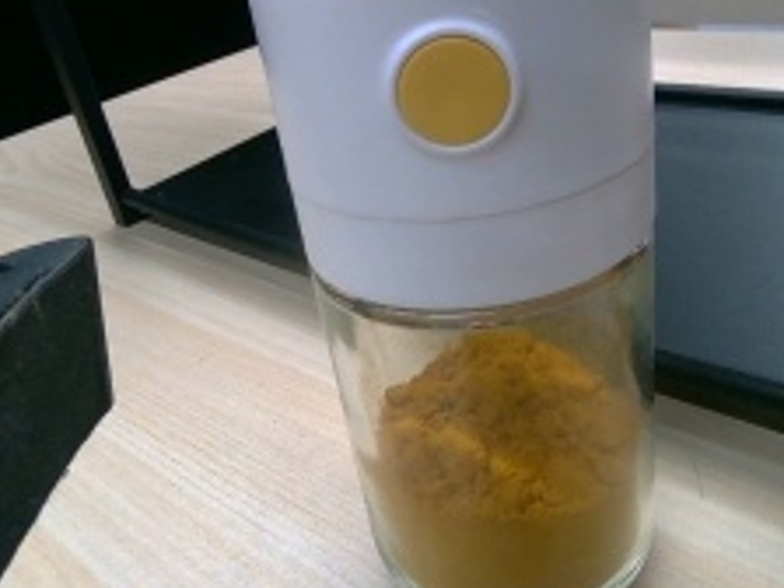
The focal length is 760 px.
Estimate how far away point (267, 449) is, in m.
0.22
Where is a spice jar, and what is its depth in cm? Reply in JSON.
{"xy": [453, 29], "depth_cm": 9.9}
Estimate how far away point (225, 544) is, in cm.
19.0
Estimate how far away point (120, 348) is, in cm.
27.8
